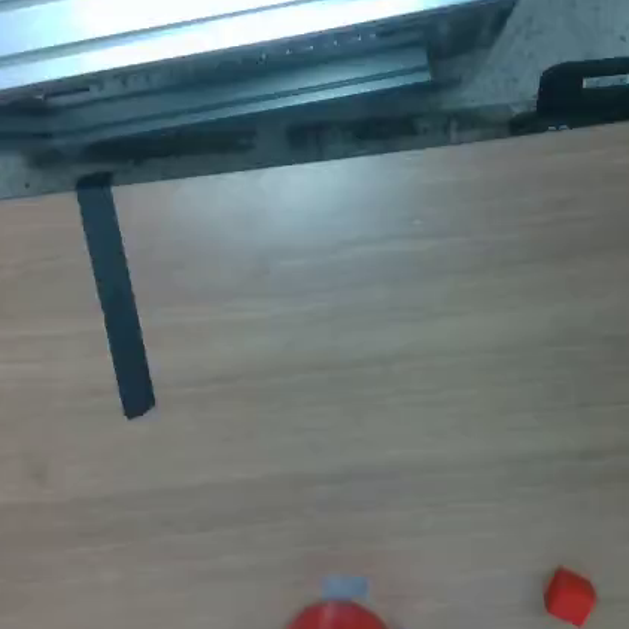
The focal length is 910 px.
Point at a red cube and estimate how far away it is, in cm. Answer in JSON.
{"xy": [570, 595], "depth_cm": 61.9}
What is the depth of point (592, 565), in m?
0.642
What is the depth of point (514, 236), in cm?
59.0
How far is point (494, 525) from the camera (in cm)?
63.9
